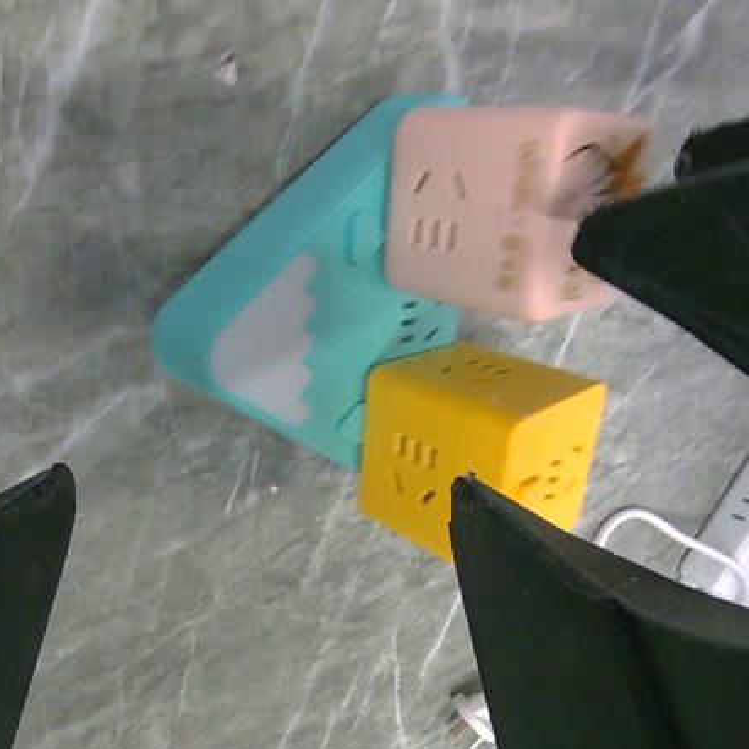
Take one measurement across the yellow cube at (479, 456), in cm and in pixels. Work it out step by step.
Actual size ≈ 8.0 cm
Opposite edges: (364, 430), (587, 481)
Size in the image = √((587 − 364)² + (481 − 430)²) = 229 px
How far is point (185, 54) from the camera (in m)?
0.205
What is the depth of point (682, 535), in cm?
44.1
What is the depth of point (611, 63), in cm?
28.5
